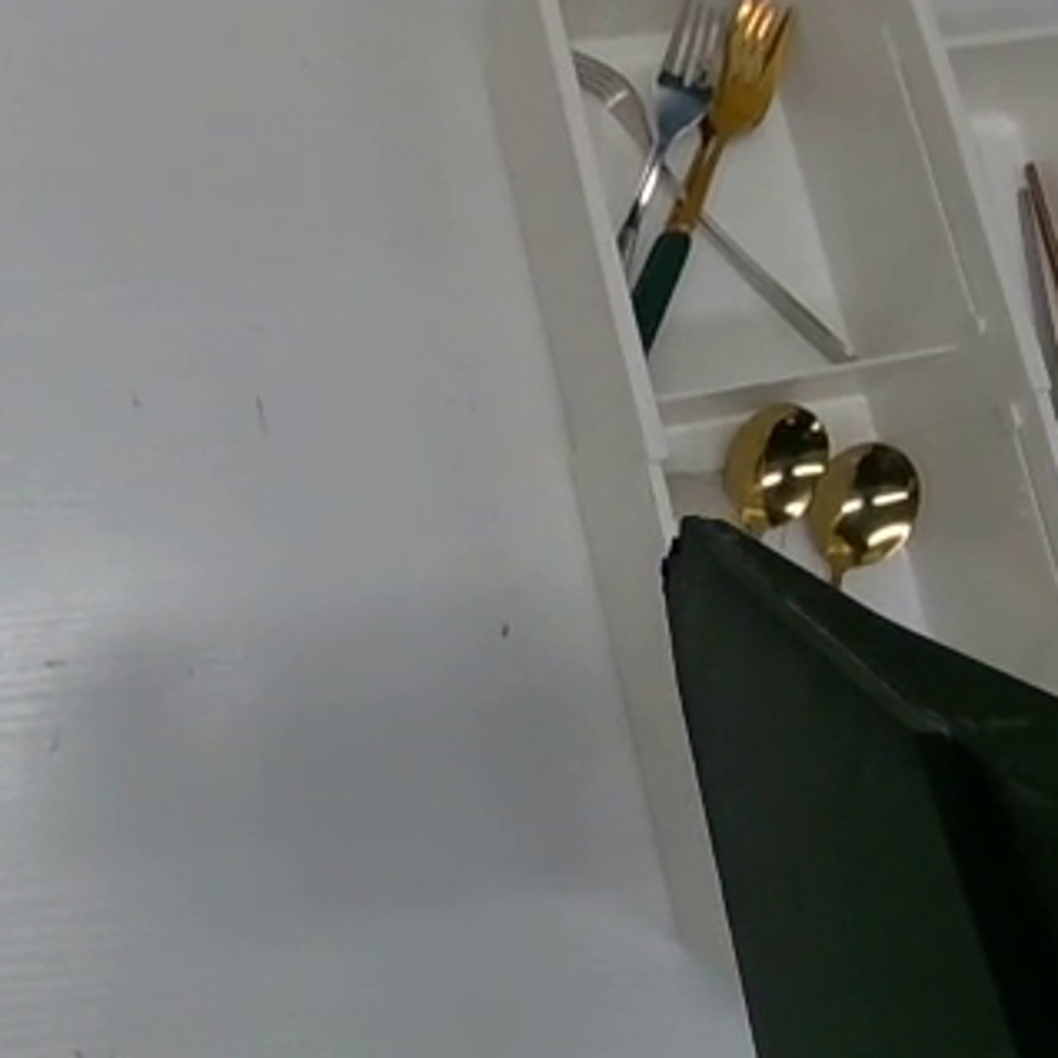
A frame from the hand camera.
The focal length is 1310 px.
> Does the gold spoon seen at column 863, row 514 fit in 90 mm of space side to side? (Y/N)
Y.
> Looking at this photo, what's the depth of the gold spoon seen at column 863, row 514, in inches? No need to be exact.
18
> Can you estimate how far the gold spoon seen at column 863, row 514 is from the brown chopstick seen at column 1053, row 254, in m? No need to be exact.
0.17
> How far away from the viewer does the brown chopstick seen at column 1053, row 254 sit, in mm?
544
